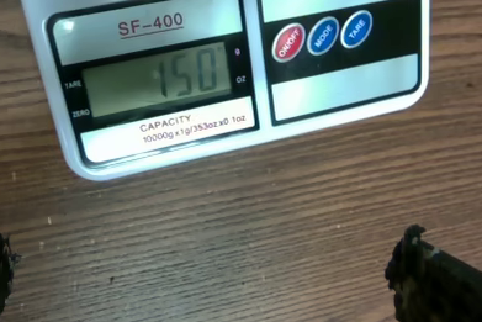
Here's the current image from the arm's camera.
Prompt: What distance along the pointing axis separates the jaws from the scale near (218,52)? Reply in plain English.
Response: Moving straight along its axis, the tool tip reaches the level of the scale near (218,52) after 72 mm.

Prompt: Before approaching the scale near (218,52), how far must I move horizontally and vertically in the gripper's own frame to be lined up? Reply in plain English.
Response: Aligning the claw with the scale near (218,52) in gripper coordinates takes 5 mm to the right and 28 mm up.

